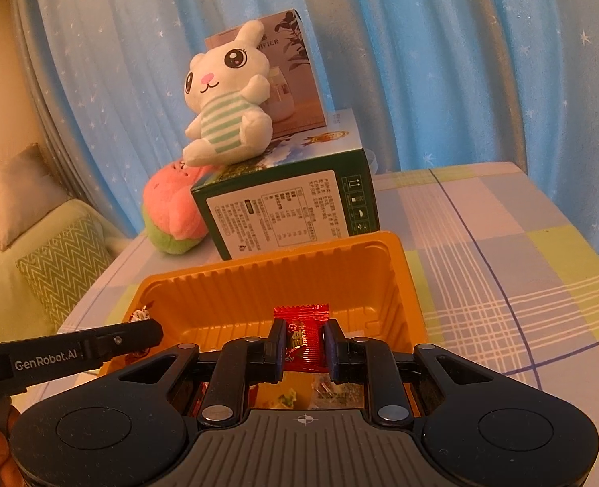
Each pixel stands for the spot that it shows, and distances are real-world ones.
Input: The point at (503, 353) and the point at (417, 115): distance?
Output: 20.3 in or so.
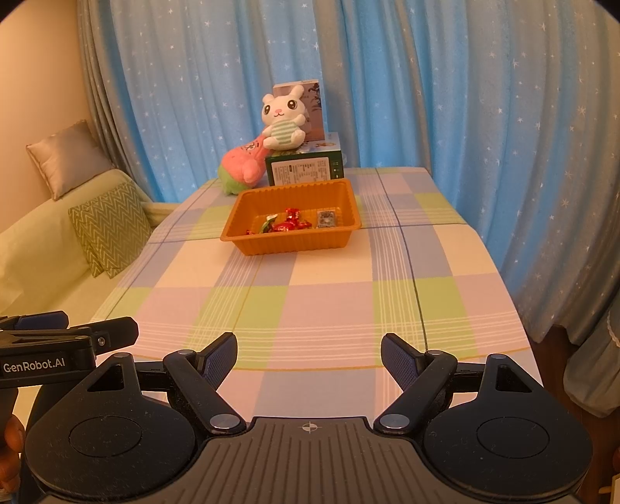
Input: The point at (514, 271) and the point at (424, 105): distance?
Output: 31.8 in or so.
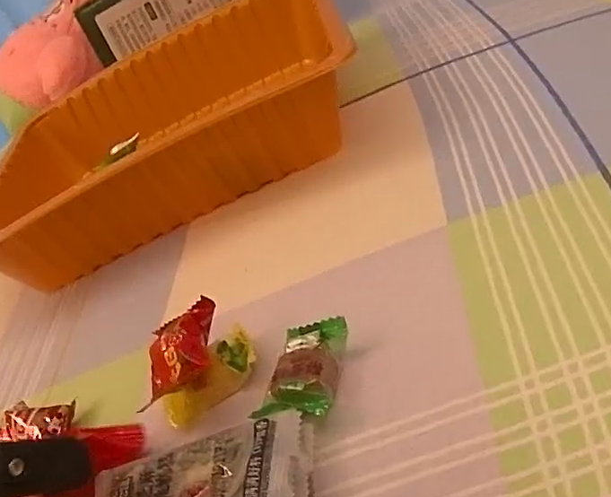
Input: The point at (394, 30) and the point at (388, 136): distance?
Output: 7.2 in or so.
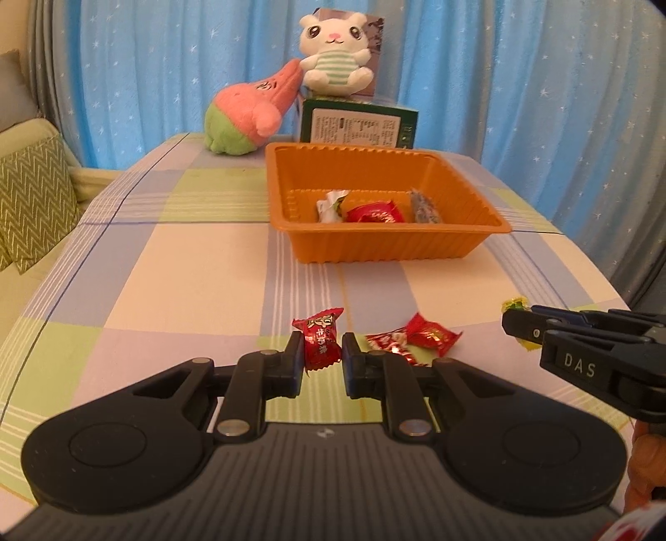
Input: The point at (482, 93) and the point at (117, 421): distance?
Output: 35.0 in or so.
